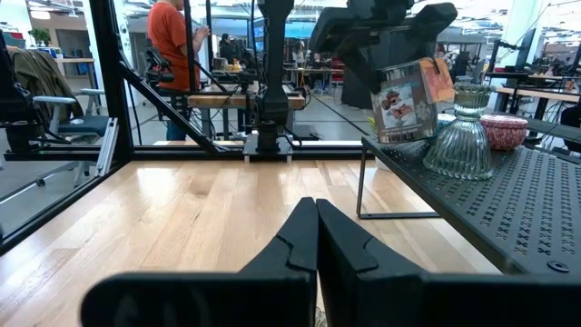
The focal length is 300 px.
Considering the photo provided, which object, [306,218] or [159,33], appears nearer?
[306,218]

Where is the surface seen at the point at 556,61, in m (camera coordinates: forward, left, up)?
(3.213, -2.942, 1.134)

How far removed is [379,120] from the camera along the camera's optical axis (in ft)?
1.24

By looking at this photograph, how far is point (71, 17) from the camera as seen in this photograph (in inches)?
154.23

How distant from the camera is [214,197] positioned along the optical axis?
55.5 centimetres

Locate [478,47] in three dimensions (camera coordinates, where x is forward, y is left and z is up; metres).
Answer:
(3.810, -2.472, 1.523)

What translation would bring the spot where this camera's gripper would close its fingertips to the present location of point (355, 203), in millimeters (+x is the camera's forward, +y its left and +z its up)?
(437, -111, -53)

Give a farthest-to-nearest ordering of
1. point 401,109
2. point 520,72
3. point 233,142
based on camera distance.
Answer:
point 520,72 > point 233,142 > point 401,109

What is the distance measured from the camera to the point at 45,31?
3743mm

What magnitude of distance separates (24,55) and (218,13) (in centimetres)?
207.5

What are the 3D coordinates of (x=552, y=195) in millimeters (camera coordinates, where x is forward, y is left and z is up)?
(264, -238, -28)

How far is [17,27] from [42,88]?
7.196ft

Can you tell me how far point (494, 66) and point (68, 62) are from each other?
5.32m

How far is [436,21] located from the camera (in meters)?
0.39

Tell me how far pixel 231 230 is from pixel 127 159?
17.08 inches

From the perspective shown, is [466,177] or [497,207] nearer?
[497,207]

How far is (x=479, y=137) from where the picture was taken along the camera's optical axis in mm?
309

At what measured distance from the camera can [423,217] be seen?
50.0 centimetres

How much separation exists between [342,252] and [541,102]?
4.58 metres

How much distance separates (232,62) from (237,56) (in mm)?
68

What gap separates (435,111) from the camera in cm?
34.8

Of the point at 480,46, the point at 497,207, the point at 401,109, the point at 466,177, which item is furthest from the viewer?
the point at 480,46

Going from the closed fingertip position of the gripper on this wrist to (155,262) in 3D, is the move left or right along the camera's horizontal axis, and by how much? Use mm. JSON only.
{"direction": "left", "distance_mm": 182}

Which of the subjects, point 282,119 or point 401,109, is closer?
point 401,109

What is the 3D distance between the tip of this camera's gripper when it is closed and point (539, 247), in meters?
0.17

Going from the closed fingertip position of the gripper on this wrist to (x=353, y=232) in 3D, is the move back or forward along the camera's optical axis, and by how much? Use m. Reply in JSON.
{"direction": "back", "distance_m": 0.032}

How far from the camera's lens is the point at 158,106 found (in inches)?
27.23
